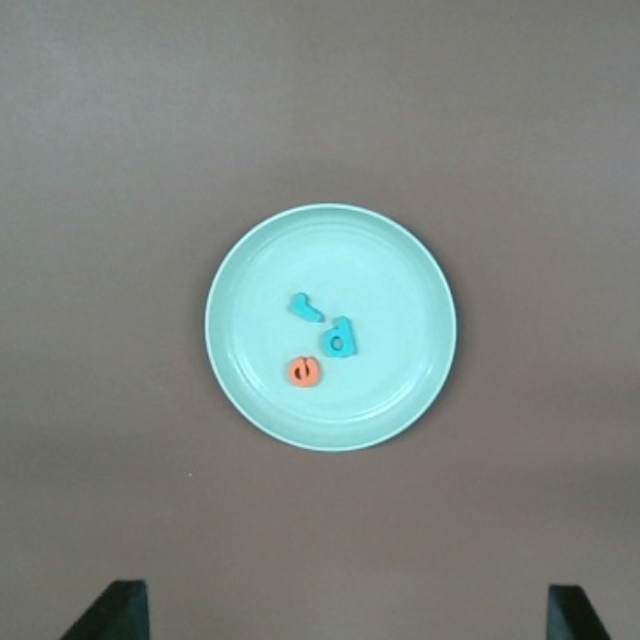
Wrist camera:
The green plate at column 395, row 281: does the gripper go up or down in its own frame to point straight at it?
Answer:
Up
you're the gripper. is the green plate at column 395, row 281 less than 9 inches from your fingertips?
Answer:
Nope
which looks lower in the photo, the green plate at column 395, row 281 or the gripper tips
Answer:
The gripper tips
